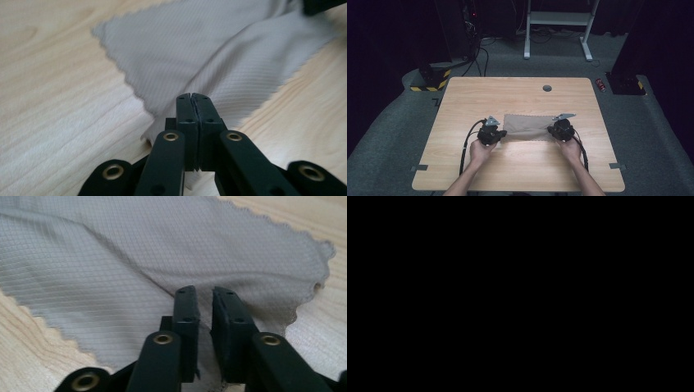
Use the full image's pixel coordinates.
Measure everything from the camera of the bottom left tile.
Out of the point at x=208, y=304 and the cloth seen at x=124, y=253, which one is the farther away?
cloth seen at x=124, y=253

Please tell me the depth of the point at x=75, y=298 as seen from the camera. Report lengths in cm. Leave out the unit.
12.0

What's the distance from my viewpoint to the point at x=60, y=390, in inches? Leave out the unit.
2.2

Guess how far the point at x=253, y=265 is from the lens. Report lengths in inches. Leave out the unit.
4.7

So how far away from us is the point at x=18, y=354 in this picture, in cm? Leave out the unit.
12.9

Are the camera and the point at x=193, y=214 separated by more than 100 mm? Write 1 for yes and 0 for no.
1

